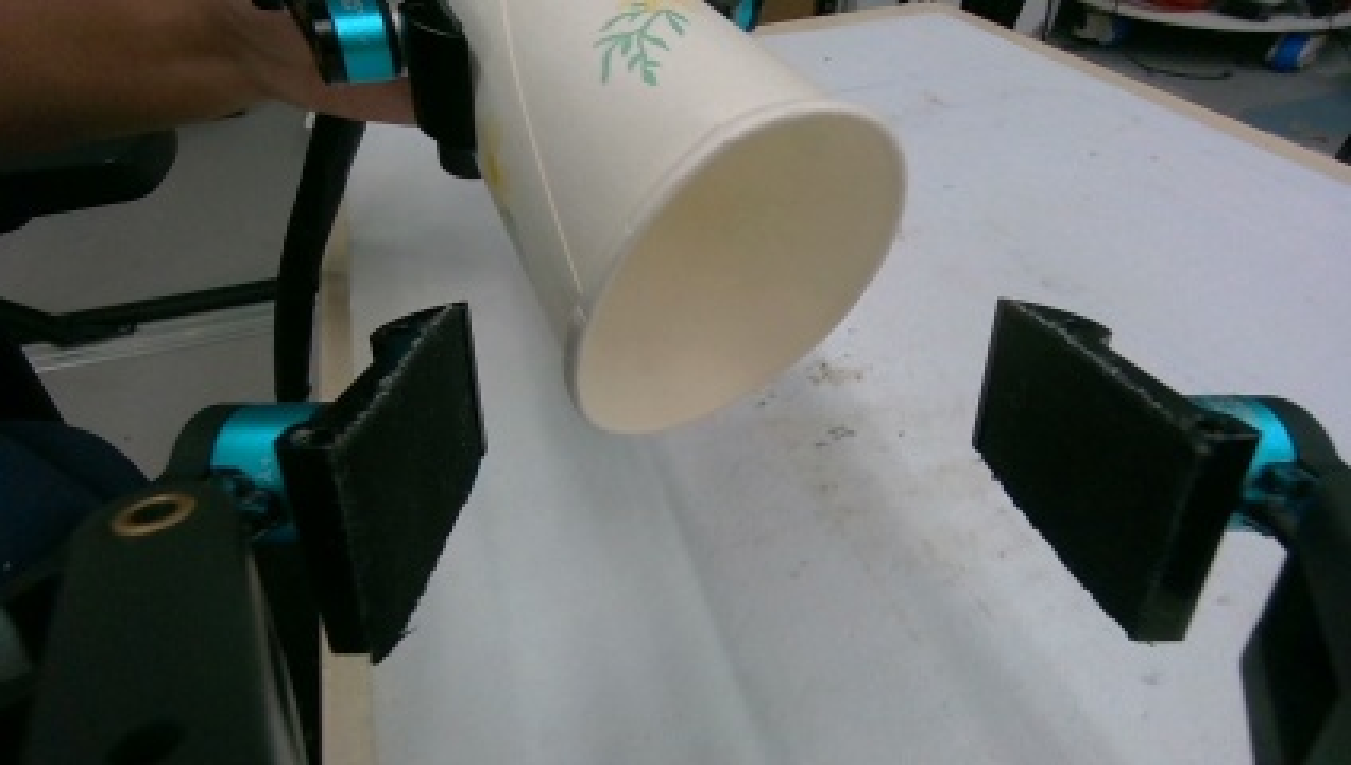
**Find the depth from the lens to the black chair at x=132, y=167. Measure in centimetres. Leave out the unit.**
35.0

